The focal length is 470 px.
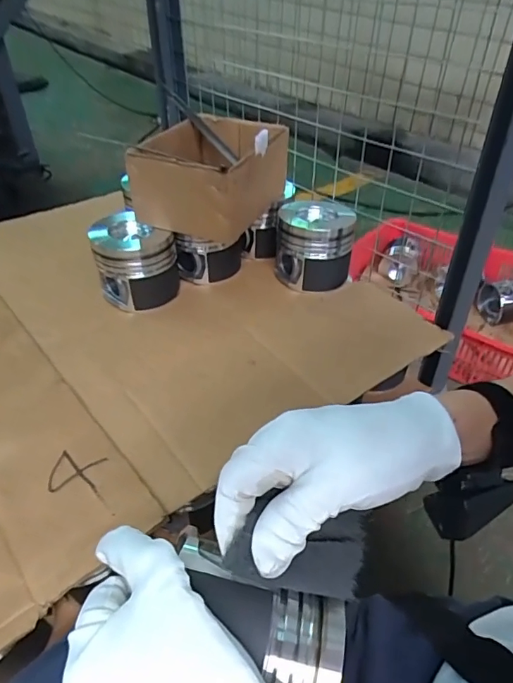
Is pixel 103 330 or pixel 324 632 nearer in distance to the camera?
pixel 324 632

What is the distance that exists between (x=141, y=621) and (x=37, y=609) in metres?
0.219

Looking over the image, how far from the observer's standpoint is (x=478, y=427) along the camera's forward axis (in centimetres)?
29.6

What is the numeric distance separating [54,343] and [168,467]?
259mm

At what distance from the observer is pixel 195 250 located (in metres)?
0.693

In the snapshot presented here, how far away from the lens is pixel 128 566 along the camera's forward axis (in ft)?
0.754

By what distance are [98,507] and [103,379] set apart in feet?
0.578

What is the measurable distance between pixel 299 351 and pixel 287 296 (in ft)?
0.397

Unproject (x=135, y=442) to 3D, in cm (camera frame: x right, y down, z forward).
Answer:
(-12.5, 10.5, 48.5)

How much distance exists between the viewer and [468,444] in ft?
0.975

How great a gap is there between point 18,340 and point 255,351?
0.305 meters

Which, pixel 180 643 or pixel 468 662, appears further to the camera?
pixel 468 662

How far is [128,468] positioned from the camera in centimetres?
45.9

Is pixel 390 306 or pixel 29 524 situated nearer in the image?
pixel 29 524

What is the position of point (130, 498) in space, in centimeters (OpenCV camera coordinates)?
(-11.7, 14.7, 43.3)

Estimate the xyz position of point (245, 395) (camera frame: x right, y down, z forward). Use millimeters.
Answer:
(-13, 63, 547)

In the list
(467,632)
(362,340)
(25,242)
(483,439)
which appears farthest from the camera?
(25,242)

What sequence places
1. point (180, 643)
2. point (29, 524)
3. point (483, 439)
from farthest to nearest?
point (29, 524) > point (483, 439) > point (180, 643)

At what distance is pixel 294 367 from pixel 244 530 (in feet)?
1.129

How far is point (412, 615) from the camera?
37.0cm

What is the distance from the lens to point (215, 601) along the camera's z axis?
0.779 feet

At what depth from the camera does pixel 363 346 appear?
2.057ft

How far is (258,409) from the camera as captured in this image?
532 millimetres
